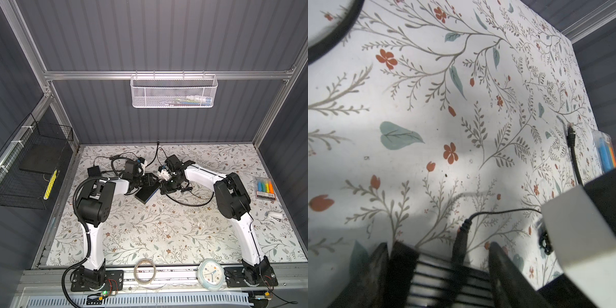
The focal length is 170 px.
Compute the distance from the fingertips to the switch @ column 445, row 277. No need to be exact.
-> 13 mm
